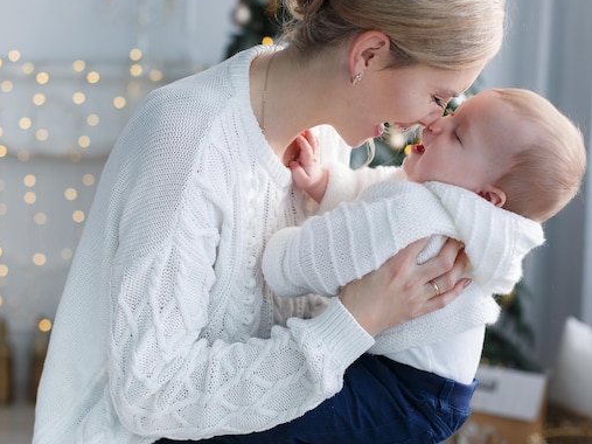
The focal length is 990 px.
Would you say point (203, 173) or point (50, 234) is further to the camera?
point (50, 234)

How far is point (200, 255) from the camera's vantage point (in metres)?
1.42

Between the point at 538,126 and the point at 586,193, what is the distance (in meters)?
2.38

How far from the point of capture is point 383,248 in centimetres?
142

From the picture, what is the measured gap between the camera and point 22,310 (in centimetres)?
441

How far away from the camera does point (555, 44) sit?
394 cm

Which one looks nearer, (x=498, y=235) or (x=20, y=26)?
(x=498, y=235)

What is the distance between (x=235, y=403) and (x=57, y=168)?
124 inches

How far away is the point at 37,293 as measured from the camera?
14.4 feet

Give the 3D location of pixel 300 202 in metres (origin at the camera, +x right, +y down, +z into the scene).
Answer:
(0.01, -0.03, 1.67)

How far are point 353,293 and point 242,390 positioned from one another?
0.21 m

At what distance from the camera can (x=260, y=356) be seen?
1402 mm

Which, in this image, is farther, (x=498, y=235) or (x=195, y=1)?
(x=195, y=1)

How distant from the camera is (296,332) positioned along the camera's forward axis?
1404 millimetres

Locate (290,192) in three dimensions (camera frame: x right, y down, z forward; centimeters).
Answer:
(-1, -5, 164)

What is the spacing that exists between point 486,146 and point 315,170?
0.98 ft

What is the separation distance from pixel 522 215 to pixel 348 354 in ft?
1.25

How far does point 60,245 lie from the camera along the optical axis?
439 centimetres

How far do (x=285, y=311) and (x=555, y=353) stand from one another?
2.67 metres

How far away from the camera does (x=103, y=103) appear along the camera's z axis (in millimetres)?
4315

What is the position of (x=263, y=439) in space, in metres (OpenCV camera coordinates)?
(-0.05, 0.33, 1.48)
